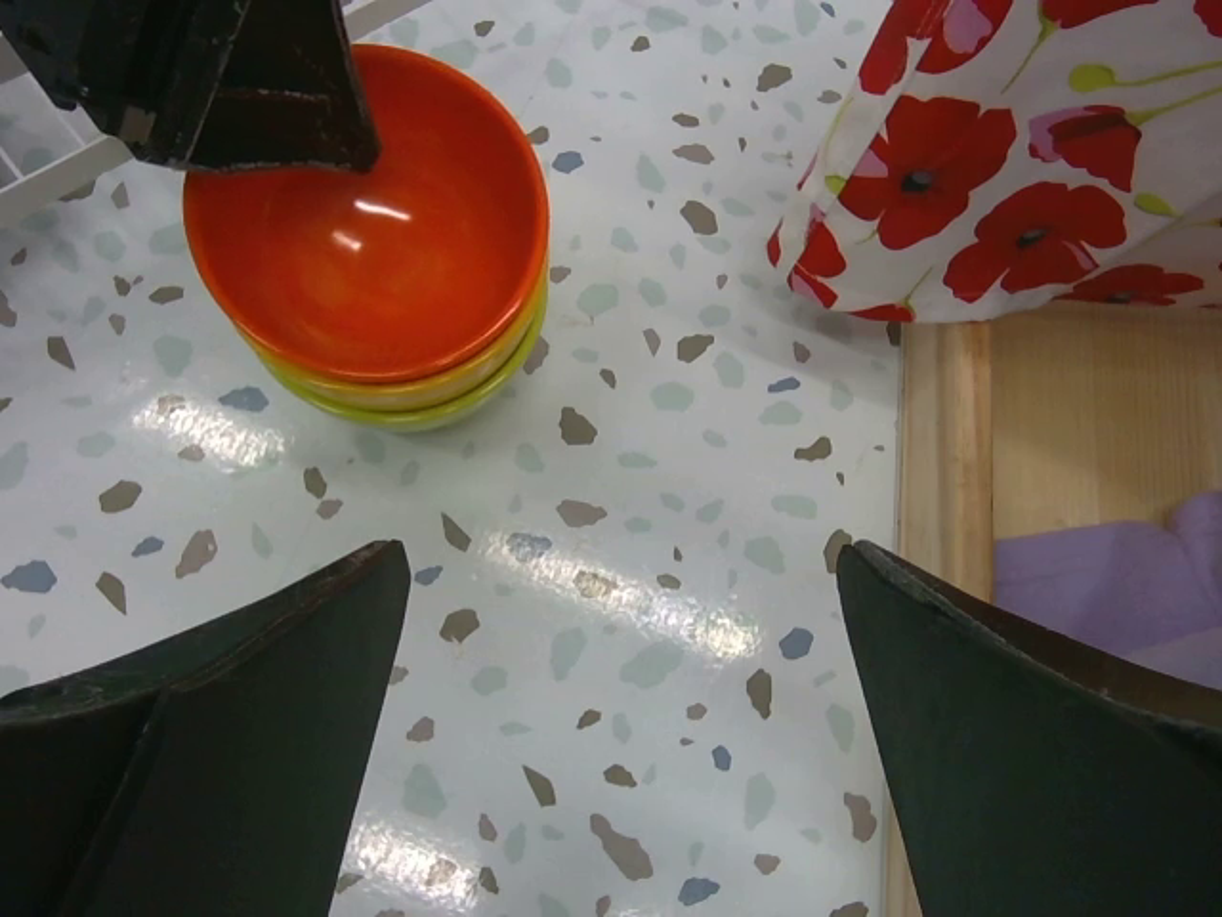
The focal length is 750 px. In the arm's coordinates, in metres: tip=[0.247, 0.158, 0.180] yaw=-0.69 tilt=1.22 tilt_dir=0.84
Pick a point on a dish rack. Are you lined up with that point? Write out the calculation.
Dish rack: pixel (31, 138)
Spot straight below the gripper: (575, 652)
Offset right in the picture ≈ -0.252 m
Offset up in the picture ≈ 0.220 m
Picture right, in the arm's axes = (cos(yaw), sin(yaw)) = (cos(-0.69), sin(-0.69)) = (0.771, -0.637)
Picture up, in the arm's axes = (-sin(yaw), cos(yaw)) = (0.637, 0.771)
Move = offset right · picture right + offset up · picture up = -0.252 · (0.771, -0.637) + 0.220 · (0.637, 0.771) = (-0.054, 0.330) m
Target = tip + move = (0.247, 0.158) + (-0.054, 0.330) = (0.193, 0.488) m
Length of the move = √((-0.054)² + 0.330²) = 0.334 m
Lined up (within 0.02 m)? 0.334 ≥ 0.02, so no
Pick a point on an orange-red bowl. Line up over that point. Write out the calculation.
Orange-red bowl: pixel (379, 277)
Spot straight below the gripper: (575, 652)
Offset right in the picture ≈ -0.075 m
Offset up in the picture ≈ 0.118 m
Picture right, in the arm's axes = (cos(yaw), sin(yaw)) = (cos(-0.69), sin(-0.69)) = (0.771, -0.637)
Picture up, in the arm's axes = (-sin(yaw), cos(yaw)) = (0.637, 0.771)
Move = offset right · picture right + offset up · picture up = -0.075 · (0.771, -0.637) + 0.118 · (0.637, 0.771) = (0.017, 0.139) m
Target = tip + move = (0.247, 0.158) + (0.017, 0.139) = (0.264, 0.297) m
Length of the move = √(0.017² + 0.139²) = 0.140 m
Lined up before the move (within 0.02 m)? 0.140 ≥ 0.02, so no
